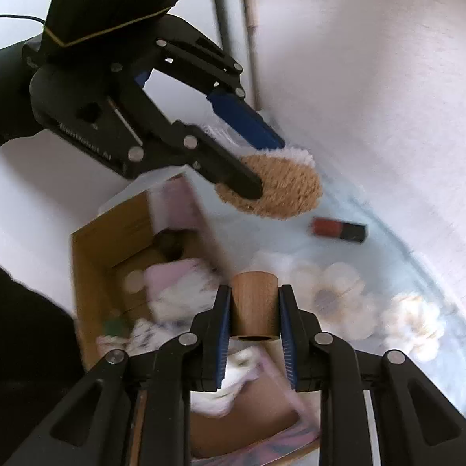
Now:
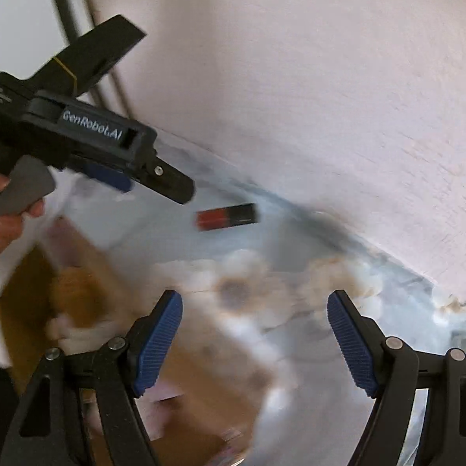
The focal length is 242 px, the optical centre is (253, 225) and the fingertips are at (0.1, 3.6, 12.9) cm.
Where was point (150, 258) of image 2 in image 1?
[257, 244]
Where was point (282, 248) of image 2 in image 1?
[378, 274]
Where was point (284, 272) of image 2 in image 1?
[373, 296]
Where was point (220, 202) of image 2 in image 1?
[337, 215]
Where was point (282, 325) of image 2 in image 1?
[360, 341]
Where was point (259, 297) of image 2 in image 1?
[348, 311]
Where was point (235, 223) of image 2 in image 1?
[345, 238]
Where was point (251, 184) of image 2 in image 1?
[368, 207]
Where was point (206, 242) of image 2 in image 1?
[315, 247]
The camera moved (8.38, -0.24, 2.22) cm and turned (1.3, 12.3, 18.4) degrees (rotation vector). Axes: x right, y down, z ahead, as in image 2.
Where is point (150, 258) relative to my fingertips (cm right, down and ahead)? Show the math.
Same point in image 1: (257, 244)
Lens distortion: too large to triangulate
Depth ≈ 31.0 cm
Right of the camera ≈ -14.2 cm
Down from the camera ≈ 4.6 cm
From the fingertips = (right, down, depth) - fingertips = (-14.2, 4.6, 31.0) - (0.1, 3.6, 12.9) = (-14.3, 1.0, 18.1) cm
Is that point where the fingertips would close? no
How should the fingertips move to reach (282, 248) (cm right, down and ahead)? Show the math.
Same point in image 1: (378, 274)
Lens distortion: too large to triangulate
Depth ≈ 30.1 cm
Right of the camera ≈ 3.7 cm
Down from the camera ≈ 3.0 cm
From the fingertips = (right, down, depth) - fingertips = (3.7, 3.0, 30.1) - (0.1, 3.6, 12.9) = (3.6, -0.6, 17.2) cm
Is that point where the fingertips would close? no
